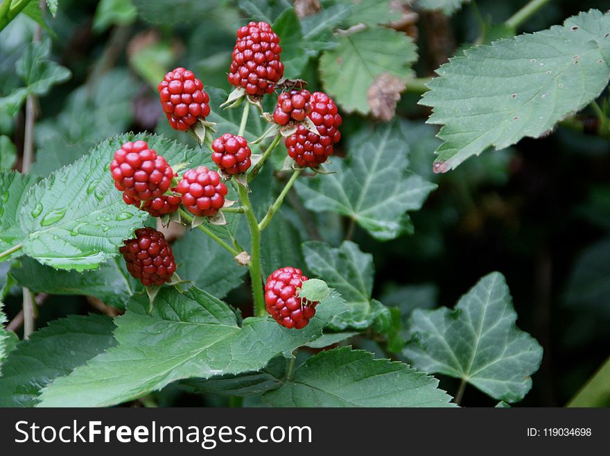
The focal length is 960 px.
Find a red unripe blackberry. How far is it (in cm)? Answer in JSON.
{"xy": [256, 59], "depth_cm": 22.5}
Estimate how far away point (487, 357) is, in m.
0.265
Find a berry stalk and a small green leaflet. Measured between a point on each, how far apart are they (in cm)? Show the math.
Berry stalk: pixel (279, 200), depth ≈ 23.0 cm
Small green leaflet: pixel (179, 347), depth ≈ 22.0 cm
Offset in the image plane ≈ 4.0 cm
Depth offset = 23.0 - 22.0 = 1.0 cm
Distance = √(offset in the image plane² + depth offset²) = √(4.0² + 1.0²) = 4.1 cm
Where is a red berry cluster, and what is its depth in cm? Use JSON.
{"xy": [312, 141], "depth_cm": 22.3}
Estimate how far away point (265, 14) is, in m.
0.281
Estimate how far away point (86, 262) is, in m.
0.219
